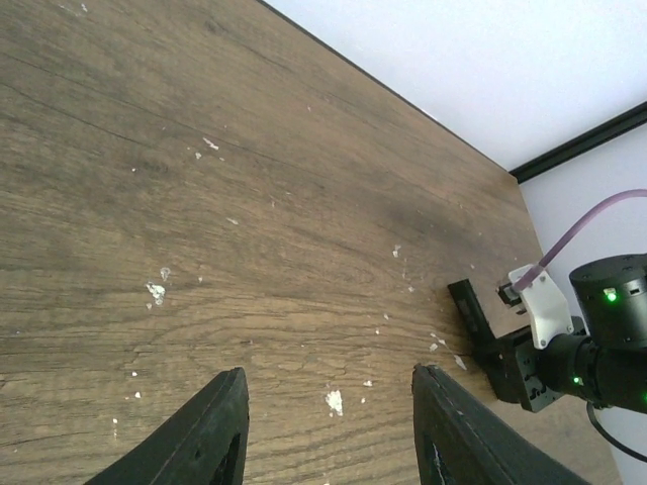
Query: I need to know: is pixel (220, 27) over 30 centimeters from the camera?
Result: Yep.
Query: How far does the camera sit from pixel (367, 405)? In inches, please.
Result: 13.3 inches.
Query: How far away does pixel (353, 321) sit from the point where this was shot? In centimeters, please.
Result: 36.6 centimeters.
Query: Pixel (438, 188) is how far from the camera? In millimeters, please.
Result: 597 millimeters.
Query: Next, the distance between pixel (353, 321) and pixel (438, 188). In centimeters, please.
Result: 31.4 centimeters.
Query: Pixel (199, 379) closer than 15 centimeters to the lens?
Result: Nope.
